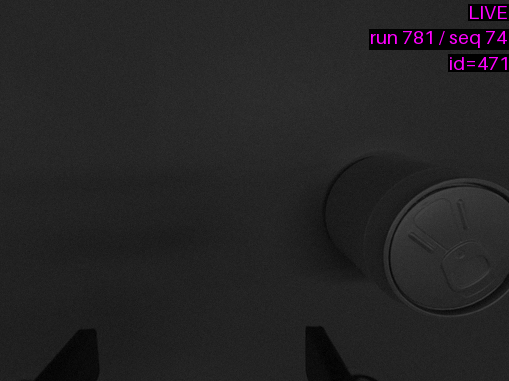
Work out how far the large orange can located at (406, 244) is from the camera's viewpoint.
15.2 in
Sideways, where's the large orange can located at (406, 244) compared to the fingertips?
right: 8.4 in
